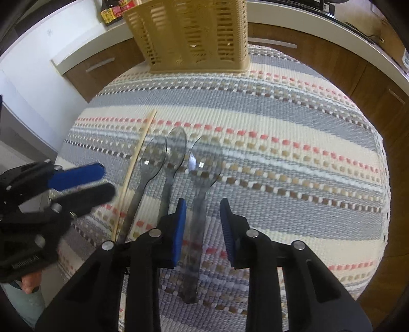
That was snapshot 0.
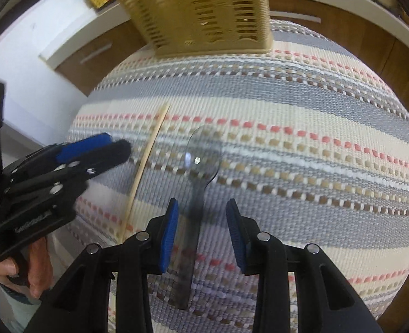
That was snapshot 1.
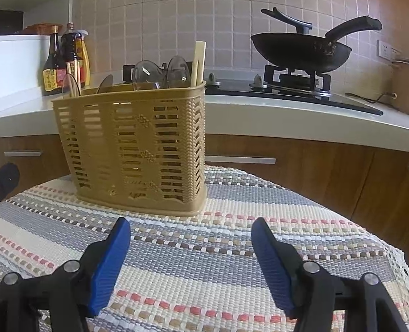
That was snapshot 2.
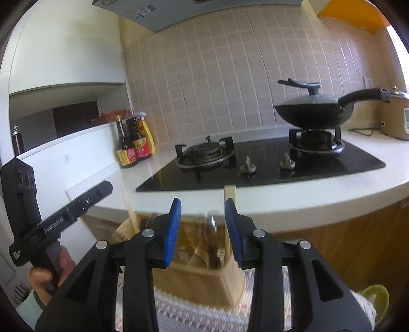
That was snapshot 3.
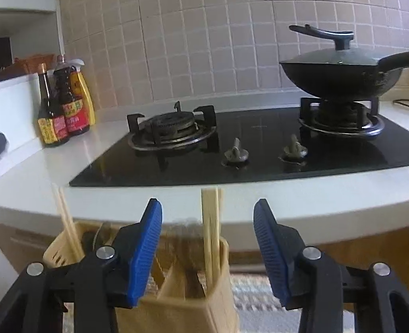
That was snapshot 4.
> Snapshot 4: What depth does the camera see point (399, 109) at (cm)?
Roughly 59 cm from the viewpoint.
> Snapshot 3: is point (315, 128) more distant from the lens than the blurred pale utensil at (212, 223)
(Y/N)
Y
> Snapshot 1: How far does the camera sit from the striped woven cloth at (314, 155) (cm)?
Maybe 13 cm.
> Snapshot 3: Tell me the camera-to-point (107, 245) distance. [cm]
It's 6 cm away.
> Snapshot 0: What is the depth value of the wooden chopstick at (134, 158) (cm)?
Depth: 18 cm.
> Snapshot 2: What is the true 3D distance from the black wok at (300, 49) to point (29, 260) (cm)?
66 cm or so.
